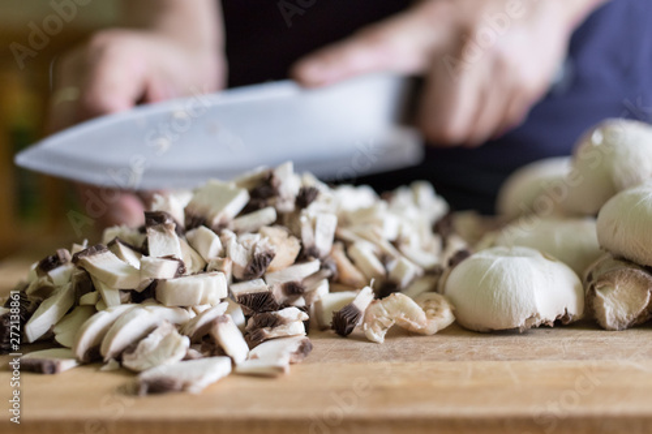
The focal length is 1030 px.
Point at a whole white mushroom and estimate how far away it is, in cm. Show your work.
Position in the image: (514, 289)
Opposite edges: (445, 288), (583, 292)
Size in the image = √((583 - 445)² + (292 - 288)²) = 138 px
Physical size ≈ 5.4 cm
Depth = focal length × physical size / size in the image = 1030 × 5.4 / 138 = 40.3 cm
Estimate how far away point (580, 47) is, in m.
0.62
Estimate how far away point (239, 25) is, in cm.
65.3
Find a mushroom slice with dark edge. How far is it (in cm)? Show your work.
Position in the image: (184, 376)
Opposite edges: (138, 385), (230, 366)
Size in the image = √((230 - 138)² + (385 - 366)²) = 94 px
Physical size ≈ 3.3 cm
Depth = focal length × physical size / size in the image = 1030 × 3.3 / 94 = 36.2 cm
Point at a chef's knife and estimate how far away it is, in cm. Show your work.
Position in the image: (239, 137)
Opposite edges: (16, 157), (411, 129)
Size in the image = √((411 - 16)² + (157 - 129)²) = 396 px
Physical size ≈ 21.2 cm
Depth = focal length × physical size / size in the image = 1030 × 21.2 / 396 = 55.1 cm
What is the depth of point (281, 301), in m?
0.41
